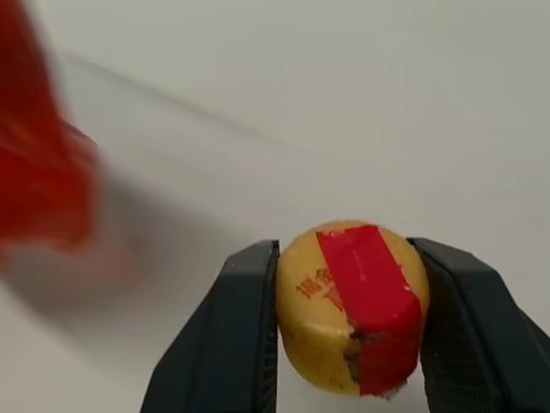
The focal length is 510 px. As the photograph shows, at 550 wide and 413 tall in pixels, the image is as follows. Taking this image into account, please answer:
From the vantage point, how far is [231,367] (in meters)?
0.06

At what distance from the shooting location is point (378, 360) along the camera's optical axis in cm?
7.7

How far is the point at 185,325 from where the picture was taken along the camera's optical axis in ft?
0.23

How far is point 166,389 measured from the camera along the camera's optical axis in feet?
0.21

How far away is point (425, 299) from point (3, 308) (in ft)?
0.54

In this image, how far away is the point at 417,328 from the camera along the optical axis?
0.253ft

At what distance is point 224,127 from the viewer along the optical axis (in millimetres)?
257

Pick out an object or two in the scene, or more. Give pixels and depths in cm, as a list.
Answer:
- yellow cap (350, 304): 7.7 cm

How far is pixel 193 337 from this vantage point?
69mm

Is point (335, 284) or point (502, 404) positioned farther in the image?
point (335, 284)

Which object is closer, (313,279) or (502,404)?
(502,404)

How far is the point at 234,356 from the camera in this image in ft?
0.21

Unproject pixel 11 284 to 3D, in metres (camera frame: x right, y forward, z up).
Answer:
(-0.100, 0.195, -0.029)

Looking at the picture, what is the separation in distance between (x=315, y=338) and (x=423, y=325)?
17 mm

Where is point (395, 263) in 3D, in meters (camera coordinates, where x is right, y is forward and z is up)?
(0.019, 0.081, -0.009)
